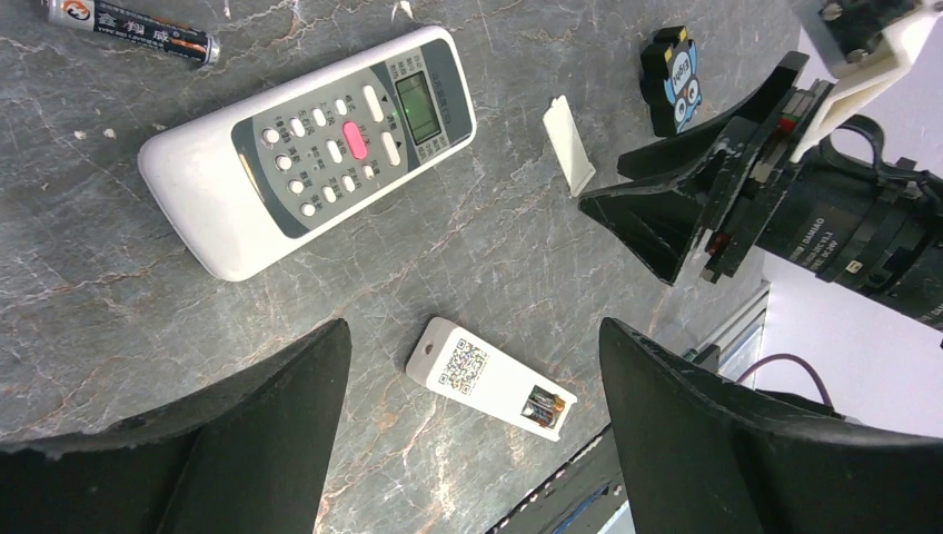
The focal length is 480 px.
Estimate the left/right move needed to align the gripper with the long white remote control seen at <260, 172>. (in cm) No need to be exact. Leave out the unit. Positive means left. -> 7
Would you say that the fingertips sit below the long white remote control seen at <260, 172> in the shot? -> yes
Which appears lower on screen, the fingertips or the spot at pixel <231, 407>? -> the spot at pixel <231, 407>
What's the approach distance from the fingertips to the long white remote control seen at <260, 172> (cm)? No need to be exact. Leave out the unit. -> 5
